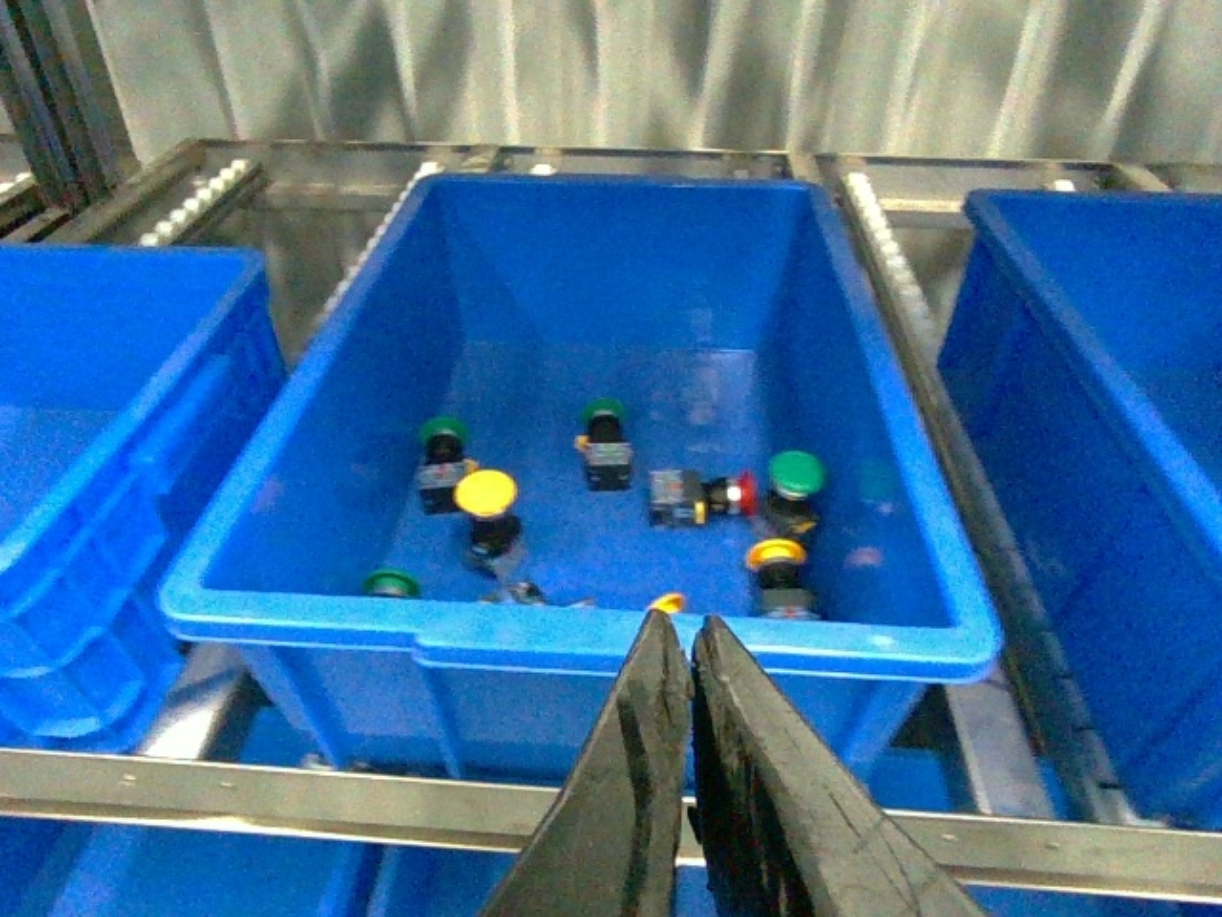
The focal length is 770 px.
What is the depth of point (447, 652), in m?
0.321
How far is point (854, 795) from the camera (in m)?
0.069
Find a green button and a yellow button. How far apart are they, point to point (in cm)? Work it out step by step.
Green button: at (799, 476), depth: about 54.0 cm
Yellow button: at (485, 495), depth: about 53.2 cm
Difference in the image plane: about 22.0 cm
Depth difference = 54.0 - 53.2 = 0.8 cm
Total distance = sqrt(difference in the image plane^2 + depth difference^2) = sqrt(22.0^2 + 0.8^2) = 22.0 cm
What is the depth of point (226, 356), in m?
0.502
